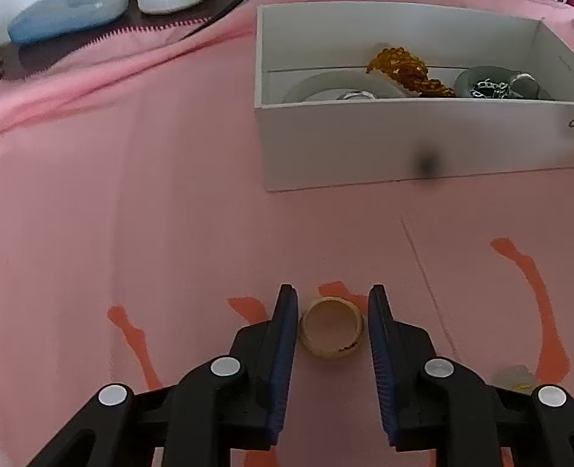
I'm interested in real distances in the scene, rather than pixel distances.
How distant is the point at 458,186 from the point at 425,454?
11.7 centimetres

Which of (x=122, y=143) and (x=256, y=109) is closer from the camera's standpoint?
(x=256, y=109)

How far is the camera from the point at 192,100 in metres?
0.199

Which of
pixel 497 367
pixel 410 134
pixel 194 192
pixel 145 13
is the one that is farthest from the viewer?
pixel 145 13

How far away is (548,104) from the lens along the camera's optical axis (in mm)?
125

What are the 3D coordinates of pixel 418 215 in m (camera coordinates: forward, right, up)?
(0.152, 0.056, 0.007)

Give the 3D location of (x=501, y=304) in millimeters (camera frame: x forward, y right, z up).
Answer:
(128, 83, -29)

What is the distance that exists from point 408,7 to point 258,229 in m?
0.149

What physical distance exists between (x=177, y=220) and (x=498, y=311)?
13.7 centimetres

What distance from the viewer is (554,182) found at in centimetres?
15.7

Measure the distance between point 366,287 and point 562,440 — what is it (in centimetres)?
9.4

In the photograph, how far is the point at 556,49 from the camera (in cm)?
16.5

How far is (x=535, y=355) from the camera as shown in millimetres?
114

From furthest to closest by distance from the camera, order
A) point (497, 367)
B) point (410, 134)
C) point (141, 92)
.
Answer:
1. point (141, 92)
2. point (410, 134)
3. point (497, 367)

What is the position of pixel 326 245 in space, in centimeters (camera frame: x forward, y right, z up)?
(14.8, 1.5, -0.5)

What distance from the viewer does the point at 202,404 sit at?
0.067 metres

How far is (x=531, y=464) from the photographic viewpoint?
50mm

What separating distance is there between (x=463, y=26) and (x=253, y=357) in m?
0.214

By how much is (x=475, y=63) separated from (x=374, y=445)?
0.225 metres

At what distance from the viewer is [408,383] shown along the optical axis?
0.238 feet

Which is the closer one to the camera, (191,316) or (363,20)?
(191,316)

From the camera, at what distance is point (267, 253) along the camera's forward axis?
147mm

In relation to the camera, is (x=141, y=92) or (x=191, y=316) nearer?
(x=191, y=316)
